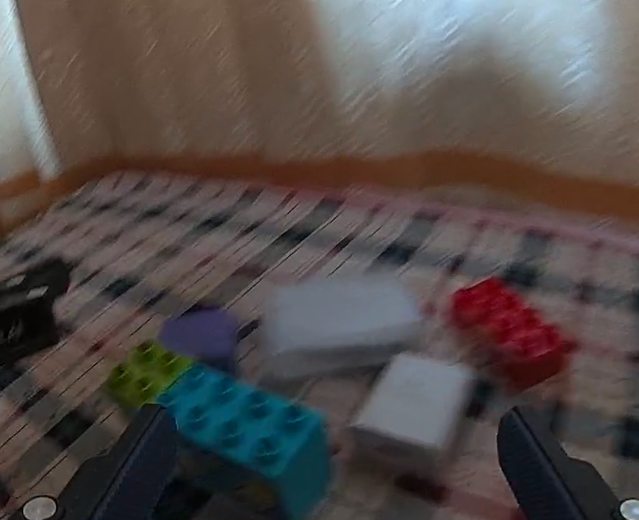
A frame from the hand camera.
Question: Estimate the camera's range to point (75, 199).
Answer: 0.533 m

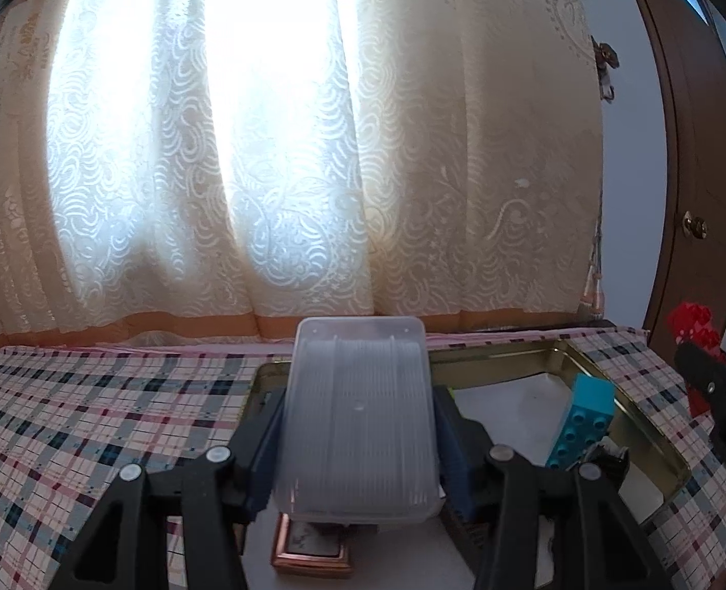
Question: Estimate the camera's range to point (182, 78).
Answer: 0.220 m

